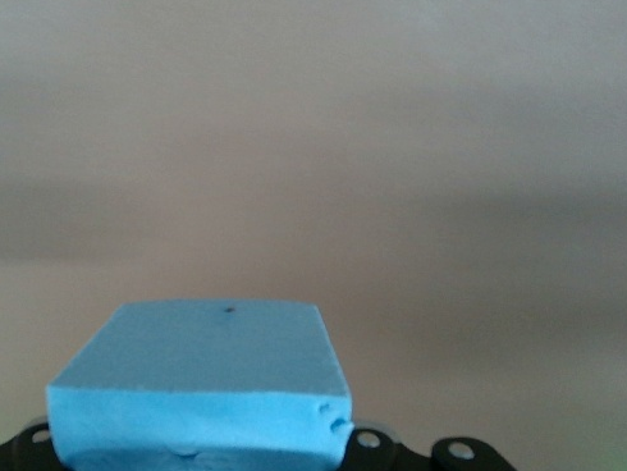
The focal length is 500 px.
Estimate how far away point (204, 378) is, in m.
0.105
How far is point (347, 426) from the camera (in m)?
0.100
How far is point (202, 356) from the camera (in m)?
0.117
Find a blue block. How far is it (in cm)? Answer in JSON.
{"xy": [200, 411], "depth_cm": 9.9}
